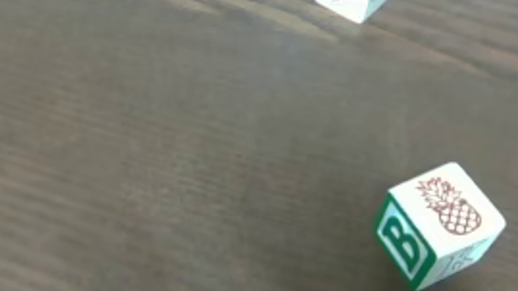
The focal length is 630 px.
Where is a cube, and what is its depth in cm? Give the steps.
Position in the image: (440, 220)
Endpoints: (391, 253), (482, 192)
Size in pixels = sqrt((482 - 391)**2 + (253 - 192)**2) = 110 px
True size ~ 3.9 cm
Distance from the camera = focal length * true size / size in pixels = 630 * 3.9 / 110 = 22.3 cm
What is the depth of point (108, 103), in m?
0.274
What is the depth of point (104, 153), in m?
0.257
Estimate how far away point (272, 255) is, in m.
0.234
